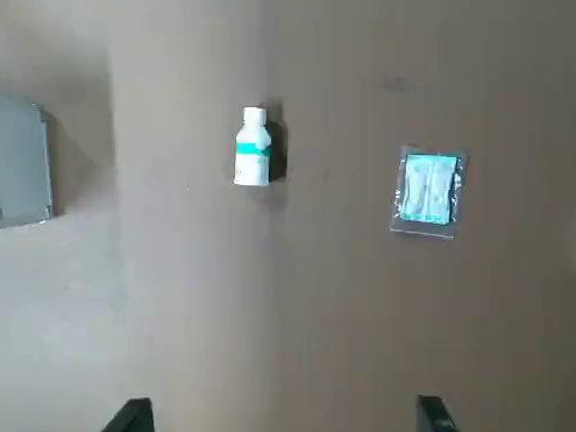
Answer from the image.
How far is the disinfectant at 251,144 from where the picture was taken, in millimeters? 583 millimeters
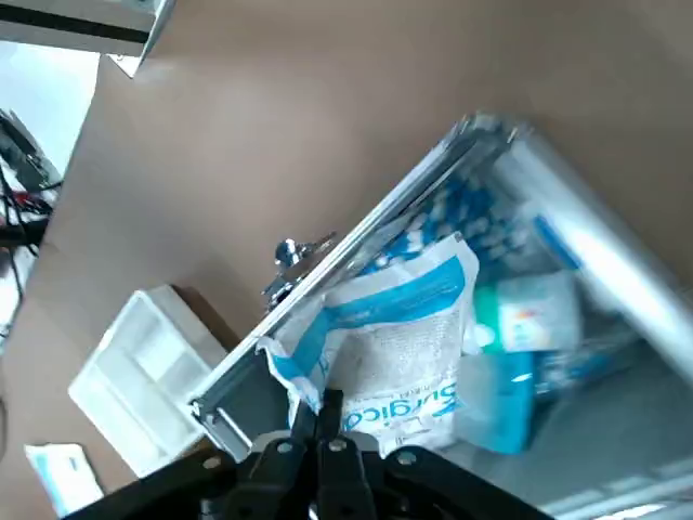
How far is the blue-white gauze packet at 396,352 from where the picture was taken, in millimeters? 152 millimeters
